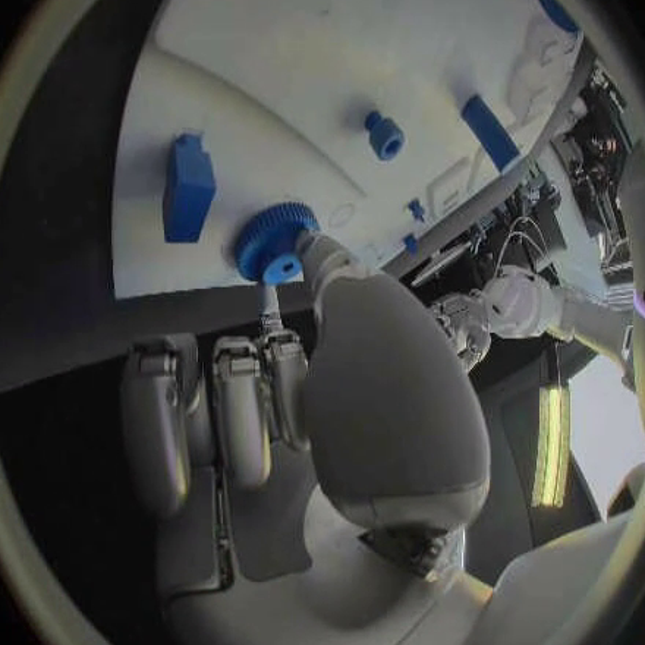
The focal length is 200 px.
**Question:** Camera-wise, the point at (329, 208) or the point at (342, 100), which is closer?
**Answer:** the point at (342, 100)

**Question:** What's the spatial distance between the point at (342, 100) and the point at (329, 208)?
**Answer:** approximately 3.1 inches

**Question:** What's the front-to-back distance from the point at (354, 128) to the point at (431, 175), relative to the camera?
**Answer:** approximately 3.2 inches

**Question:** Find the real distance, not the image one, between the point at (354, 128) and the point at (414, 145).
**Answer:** approximately 2.4 inches

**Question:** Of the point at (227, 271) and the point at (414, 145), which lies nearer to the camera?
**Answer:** the point at (414, 145)

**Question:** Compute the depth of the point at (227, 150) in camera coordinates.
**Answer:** approximately 2.5 inches

